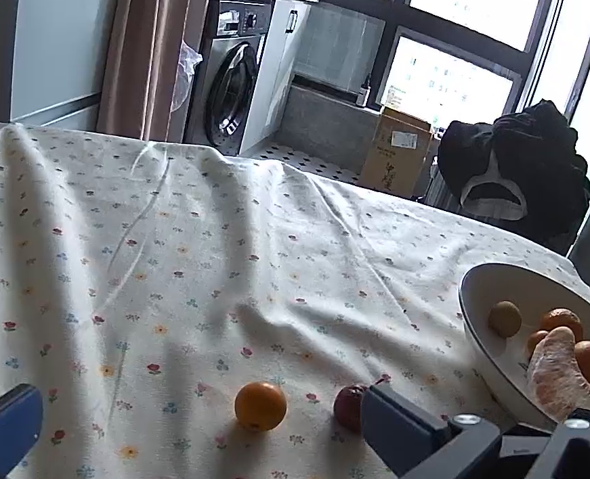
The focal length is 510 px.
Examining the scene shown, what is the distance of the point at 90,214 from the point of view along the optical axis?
0.36 m

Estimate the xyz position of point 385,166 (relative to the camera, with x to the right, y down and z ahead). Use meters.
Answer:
(0.459, -0.369, 2.502)

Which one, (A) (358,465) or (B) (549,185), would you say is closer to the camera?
(A) (358,465)

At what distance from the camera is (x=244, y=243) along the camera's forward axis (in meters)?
0.37

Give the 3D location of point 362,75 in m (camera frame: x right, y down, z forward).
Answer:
(0.406, -0.934, 2.772)

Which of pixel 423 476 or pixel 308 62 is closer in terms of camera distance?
pixel 423 476

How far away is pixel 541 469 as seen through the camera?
73mm

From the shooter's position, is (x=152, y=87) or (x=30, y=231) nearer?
(x=30, y=231)

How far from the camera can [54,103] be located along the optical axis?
3.134 ft

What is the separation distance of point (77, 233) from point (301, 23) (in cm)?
248.8

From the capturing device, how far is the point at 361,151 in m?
2.78

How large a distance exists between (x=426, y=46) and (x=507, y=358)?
2.63m

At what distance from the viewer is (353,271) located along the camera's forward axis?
394mm

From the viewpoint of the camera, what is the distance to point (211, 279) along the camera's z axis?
329 mm

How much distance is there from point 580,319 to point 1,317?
0.45 m

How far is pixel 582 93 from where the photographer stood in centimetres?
170.2

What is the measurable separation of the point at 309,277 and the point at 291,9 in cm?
219.7
